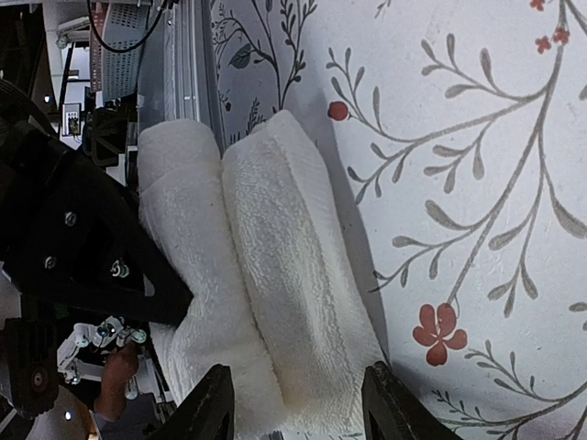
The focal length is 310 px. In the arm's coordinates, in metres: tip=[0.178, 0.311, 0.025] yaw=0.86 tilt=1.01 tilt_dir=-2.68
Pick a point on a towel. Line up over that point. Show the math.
Towel: at (308, 309)
Where the gripper would land: (330, 364)
Gap right in the picture ≈ -0.011 m
Gap up in the picture ≈ 0.019 m
Picture right, in the arm's axes = (cos(yaw), sin(yaw)) = (cos(0.86), sin(0.86)) = (0.652, 0.758)
Picture up, in the arm's axes = (-sin(yaw), cos(yaw)) = (-0.758, 0.652)
Move = gap right * picture right + gap up * picture up = -0.011 * (0.652, 0.758) + 0.019 * (-0.758, 0.652) = (-0.022, 0.004) m
New position = tip + move = (0.178, 0.311) + (-0.022, 0.004) = (0.156, 0.315) m
Distance to move = sqrt((-0.022)^2 + 0.004^2) = 0.022 m
Lined up to begin with (within 0.02 m)? 0.022 >= 0.02, so no
